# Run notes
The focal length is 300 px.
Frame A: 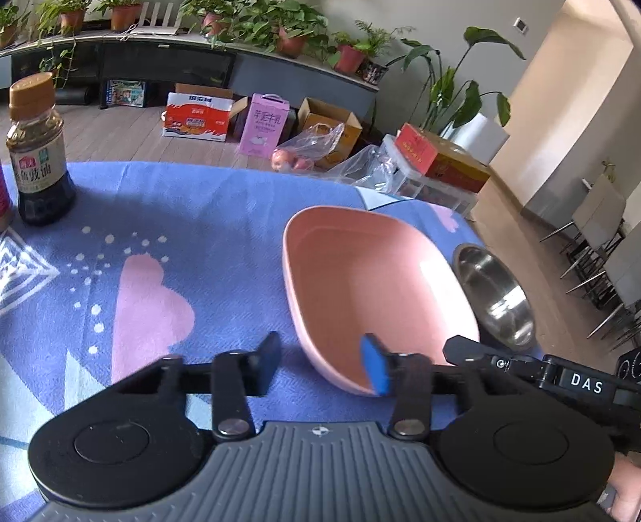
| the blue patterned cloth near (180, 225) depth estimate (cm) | 17.1 |
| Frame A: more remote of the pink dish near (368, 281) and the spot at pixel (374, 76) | spot at pixel (374, 76) |
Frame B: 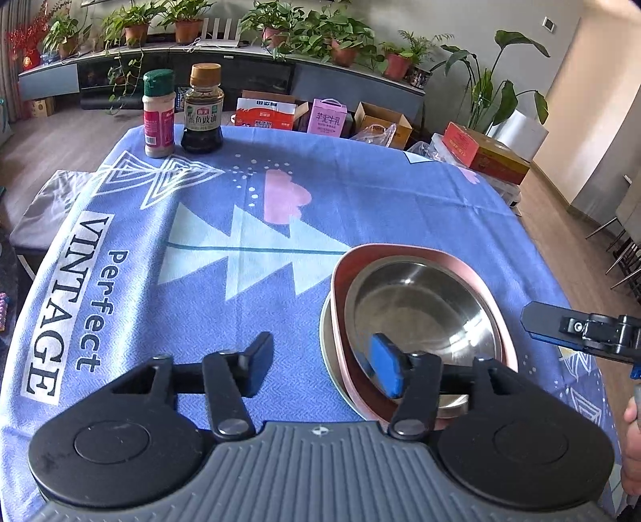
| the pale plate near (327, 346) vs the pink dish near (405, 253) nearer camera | pale plate |
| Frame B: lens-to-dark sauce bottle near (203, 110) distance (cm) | 24.5 |
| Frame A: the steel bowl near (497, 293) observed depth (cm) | 25.4 |
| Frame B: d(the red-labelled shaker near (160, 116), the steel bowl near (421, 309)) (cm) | 28.1 |
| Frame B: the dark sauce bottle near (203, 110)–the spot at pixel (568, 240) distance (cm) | 221.7 |
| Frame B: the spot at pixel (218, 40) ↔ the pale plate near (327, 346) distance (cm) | 153.6 |
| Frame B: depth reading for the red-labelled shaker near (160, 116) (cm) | 22.9 |
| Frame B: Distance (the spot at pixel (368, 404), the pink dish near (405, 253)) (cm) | 11.1 |
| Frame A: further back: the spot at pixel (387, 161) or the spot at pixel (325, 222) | spot at pixel (387, 161) |
